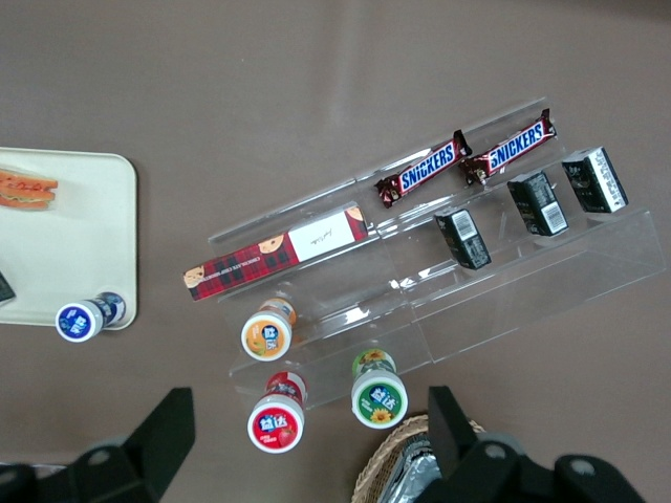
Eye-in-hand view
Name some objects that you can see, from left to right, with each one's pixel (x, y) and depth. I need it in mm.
- chocolate candy bar: [6, 292], 610 mm
- white tray: [83, 246], 610 mm
- red plaid cookie box: [326, 233], 493 mm
- wicker basket: [372, 481], 585 mm
- chocolate candy bar: [390, 189], 549 mm
- small black box: [457, 227], 456 mm
- chocolate candy bar: [479, 168], 545 mm
- small black box: [536, 201], 455 mm
- chocolate candy bar: [591, 175], 452 mm

